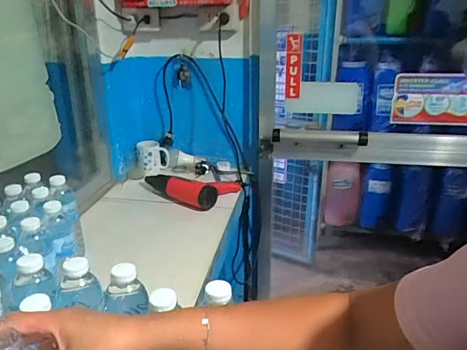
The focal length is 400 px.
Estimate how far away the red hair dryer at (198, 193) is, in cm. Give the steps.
Edge pixels: (144, 180), (241, 189)
Actual size ≈ 30.6 cm
Size in pixels = √((241 − 144)² + (189 − 180)²) = 97 px
Depth = focal length × actual size / size in pixels = 400 × 30.6 / 97 = 126.2 cm
